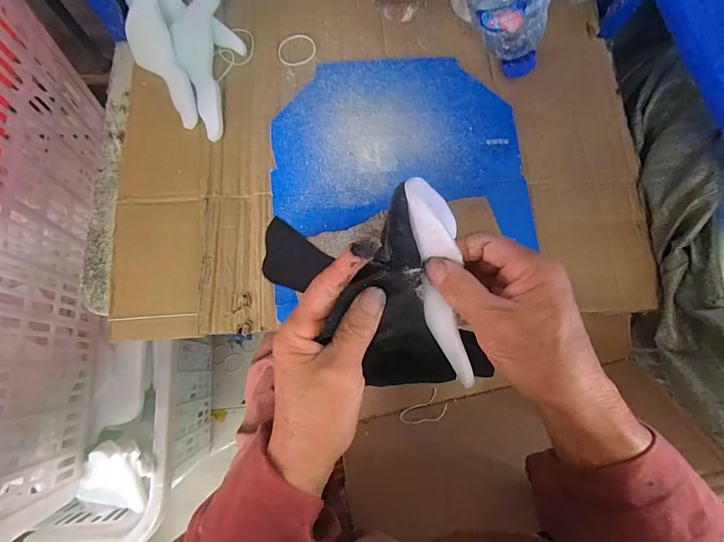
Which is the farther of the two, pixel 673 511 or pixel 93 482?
pixel 93 482

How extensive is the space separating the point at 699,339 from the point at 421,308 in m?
0.354

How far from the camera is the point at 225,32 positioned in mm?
492

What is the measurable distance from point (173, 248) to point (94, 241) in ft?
0.303

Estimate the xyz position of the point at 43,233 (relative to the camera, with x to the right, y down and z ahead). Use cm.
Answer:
(-42.4, -5.1, 51.9)

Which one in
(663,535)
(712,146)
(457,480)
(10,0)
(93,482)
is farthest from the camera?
(93,482)

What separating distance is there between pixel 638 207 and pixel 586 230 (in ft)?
0.237

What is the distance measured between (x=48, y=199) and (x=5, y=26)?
0.672 feet

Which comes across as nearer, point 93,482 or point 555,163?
point 555,163

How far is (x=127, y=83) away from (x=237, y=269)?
29.3 cm

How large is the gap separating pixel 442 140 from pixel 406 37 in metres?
0.159

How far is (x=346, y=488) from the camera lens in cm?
38.1

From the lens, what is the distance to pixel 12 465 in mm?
471

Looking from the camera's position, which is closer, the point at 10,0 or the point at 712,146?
the point at 712,146

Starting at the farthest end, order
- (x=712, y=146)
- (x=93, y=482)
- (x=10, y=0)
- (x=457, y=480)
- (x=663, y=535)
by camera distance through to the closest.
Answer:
(x=93, y=482) > (x=10, y=0) > (x=712, y=146) > (x=457, y=480) > (x=663, y=535)

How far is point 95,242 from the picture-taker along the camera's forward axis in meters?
0.442

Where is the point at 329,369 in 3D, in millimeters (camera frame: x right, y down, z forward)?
(-20, 60, 237)

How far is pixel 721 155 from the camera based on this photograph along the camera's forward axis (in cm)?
40.6

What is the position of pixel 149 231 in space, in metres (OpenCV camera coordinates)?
(-0.241, -0.045, 0.443)

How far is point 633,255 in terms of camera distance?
0.458 metres

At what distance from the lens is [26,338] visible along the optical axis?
1.611 feet

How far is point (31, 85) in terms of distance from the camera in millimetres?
505

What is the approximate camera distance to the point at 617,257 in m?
0.456
